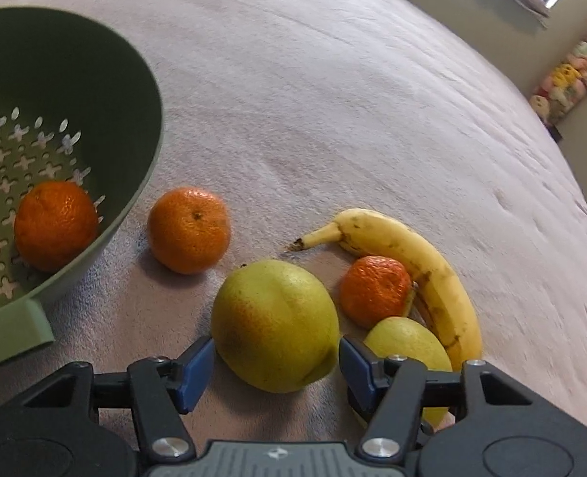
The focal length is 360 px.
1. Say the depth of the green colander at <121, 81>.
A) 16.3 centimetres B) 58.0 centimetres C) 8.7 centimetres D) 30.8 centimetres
A
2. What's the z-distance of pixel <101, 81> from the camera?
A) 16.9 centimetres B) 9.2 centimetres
A
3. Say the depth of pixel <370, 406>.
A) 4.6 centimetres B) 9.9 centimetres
B
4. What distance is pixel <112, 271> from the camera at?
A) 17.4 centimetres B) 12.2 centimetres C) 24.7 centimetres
A
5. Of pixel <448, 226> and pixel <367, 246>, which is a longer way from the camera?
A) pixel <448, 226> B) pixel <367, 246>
A
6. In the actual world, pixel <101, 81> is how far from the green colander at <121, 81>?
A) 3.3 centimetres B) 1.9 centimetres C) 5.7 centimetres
B
